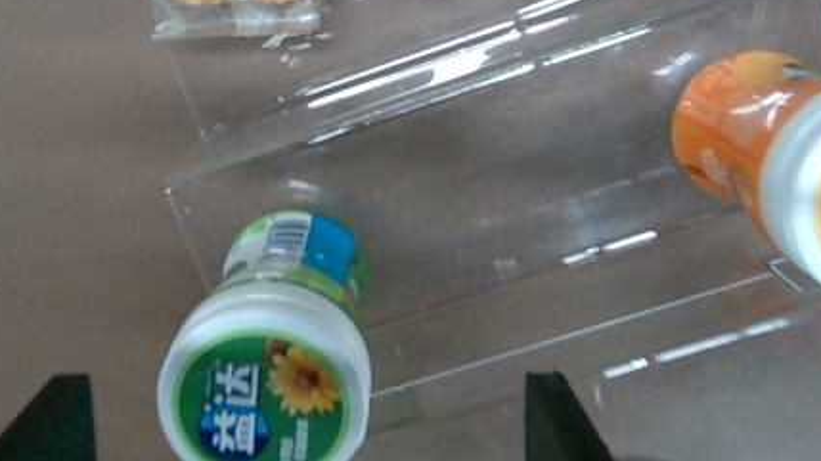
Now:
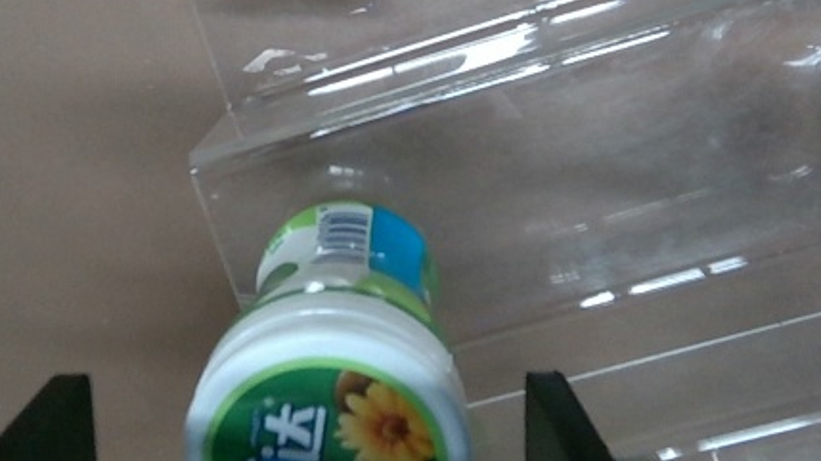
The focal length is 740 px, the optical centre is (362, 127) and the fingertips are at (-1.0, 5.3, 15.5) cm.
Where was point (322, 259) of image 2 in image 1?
[265, 258]
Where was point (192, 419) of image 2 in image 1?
[163, 378]
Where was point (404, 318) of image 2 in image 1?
[320, 300]
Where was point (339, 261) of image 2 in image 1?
[278, 259]
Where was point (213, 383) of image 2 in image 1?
[177, 351]
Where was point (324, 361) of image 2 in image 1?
[255, 331]
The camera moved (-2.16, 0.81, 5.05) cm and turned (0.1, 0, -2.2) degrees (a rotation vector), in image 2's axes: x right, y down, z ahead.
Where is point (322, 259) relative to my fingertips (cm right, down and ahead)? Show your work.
Match in image 1: (265, 258)
Lens distortion: small
Without the rotation = (265, 258) rotated by (-0.1, 0, 2.2) degrees = (260, 256)
Parallax in x = 260 - 322 = -62 px
Pixels from centre = 260 - 362 = -102 px
Depth = (focal length * move right - pixels from centre * move ahead) / parallax = (740 * (-2.16) - (-102) * 5.05) / (-62) = (-1598.4 - (-515.1)) / (-62) = -1083.3 / (-62) = 17.5 cm
Right of the camera = (x - centre x) * depth / focal length = (322 - 362) * 17.5 / 740 = -0.9 cm
Down from the camera = (y - centre y) * depth / focal length = (259 - 127) * 17.5 / 740 = 3.1 cm
From the fingertips = (right, down, depth) - fingertips = (-0.9, 3.1, 17.5) - (-1.0, 5.3, 15.5) = (0.1, -2.2, 2.0) cm
Is that point where the fingertips would close? no
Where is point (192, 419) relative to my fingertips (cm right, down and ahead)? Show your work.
Match in image 1: (163, 378)
Lens distortion: small
Without the rotation = (163, 378) rotated by (-0.1, 0, 2.2) degrees = (153, 372)
Parallax in y = 372 - 419 = -47 px
Pixels from centre = 372 - 127 = 245 px
Depth = (focal length * move down - pixels from centre * move ahead) / parallax = (740 * 0.81 - 245 * 5.05) / (-47) = (599.4 - 1237.25) / (-47) = -637.85 / (-47) = 13.6 cm
Right of the camera = (x - centre x) * depth / focal length = (192 - 362) * 13.6 / 740 = -3.1 cm
Down from the camera = (y - centre y) * depth / focal length = (419 - 127) * 13.6 / 740 = 5.4 cm
From the fingertips = (right, down, depth) - fingertips = (-3.1, 5.4, 13.6) - (-1.0, 5.3, 15.5) = (-2.1, 0.1, -1.9) cm
Is that point where the fingertips would close? maybe
